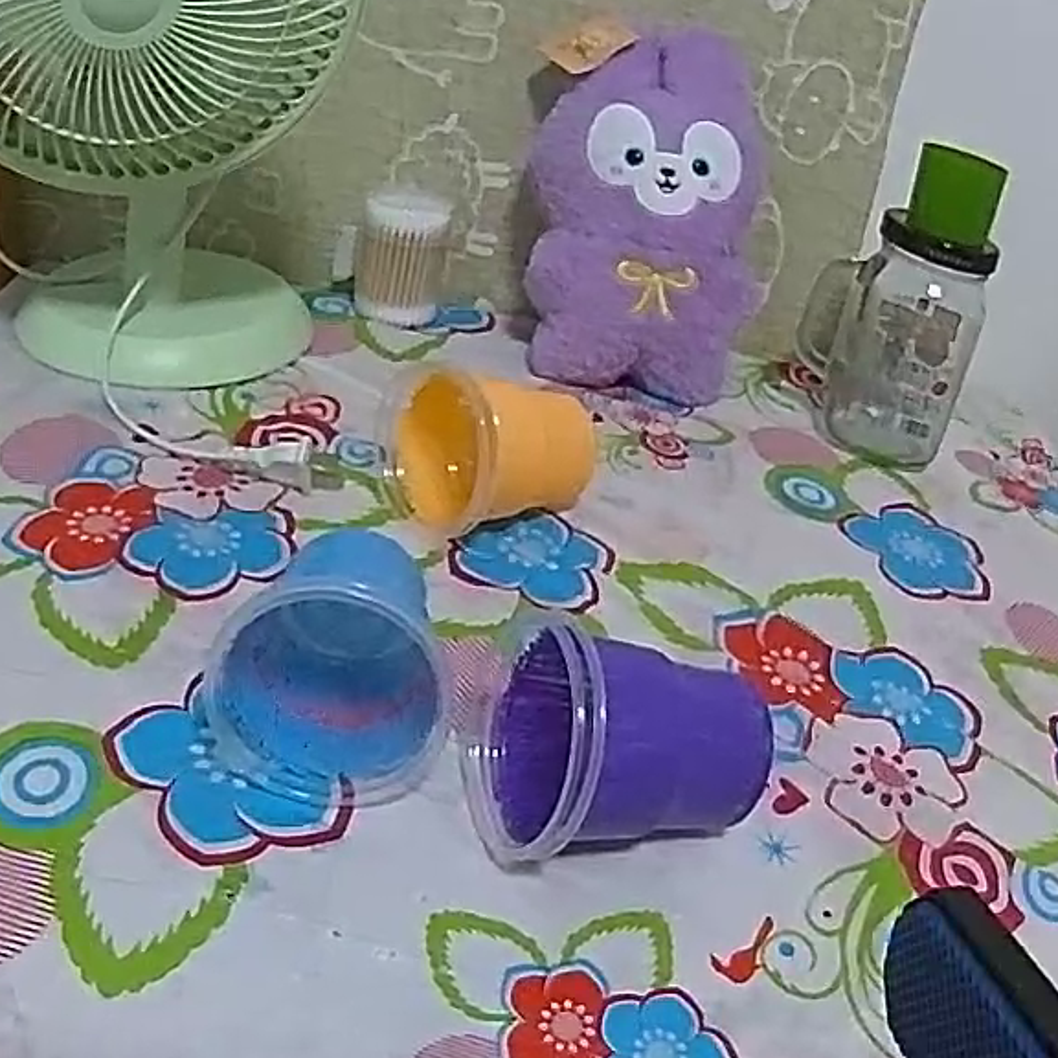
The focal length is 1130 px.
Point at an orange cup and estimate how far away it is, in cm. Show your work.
Pixel: (474, 452)
Edges: (392, 462), (589, 416)
Size in the image = sqrt((589 - 392)^2 + (462 - 416)^2) = 202 px
True size: about 9.2 cm
Distance = focal length * true size / size in the image = 1130 * 9.2 / 202 = 51.5 cm
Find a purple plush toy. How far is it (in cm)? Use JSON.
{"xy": [649, 162], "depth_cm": 60.5}
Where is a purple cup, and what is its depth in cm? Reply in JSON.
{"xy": [586, 742], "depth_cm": 30.9}
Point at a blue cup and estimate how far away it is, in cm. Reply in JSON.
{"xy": [322, 684], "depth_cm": 39.4}
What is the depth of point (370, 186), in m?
0.698
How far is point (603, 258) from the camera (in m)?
0.620
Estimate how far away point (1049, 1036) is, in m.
0.082
